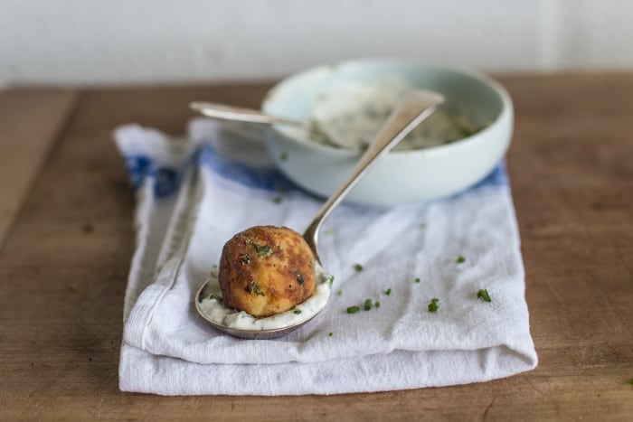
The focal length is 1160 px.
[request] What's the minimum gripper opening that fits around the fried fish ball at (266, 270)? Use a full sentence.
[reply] A grasp on the fried fish ball at (266, 270) requires a jaw opening of about 3.8 cm.
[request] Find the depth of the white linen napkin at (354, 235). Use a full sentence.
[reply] From the viewpoint of this photo, the white linen napkin at (354, 235) is 52.0 cm away.
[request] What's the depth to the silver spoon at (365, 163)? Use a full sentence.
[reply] Relative to the camera, the silver spoon at (365, 163) sits at a depth of 51.4 cm.
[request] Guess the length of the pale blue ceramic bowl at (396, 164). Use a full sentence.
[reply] The longest measurement of the pale blue ceramic bowl at (396, 164) is around 11.3 cm.
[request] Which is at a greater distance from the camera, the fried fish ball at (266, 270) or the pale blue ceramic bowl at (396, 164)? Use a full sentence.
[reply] Of the fried fish ball at (266, 270) and the pale blue ceramic bowl at (396, 164), the more distant from the viewpoint is the pale blue ceramic bowl.
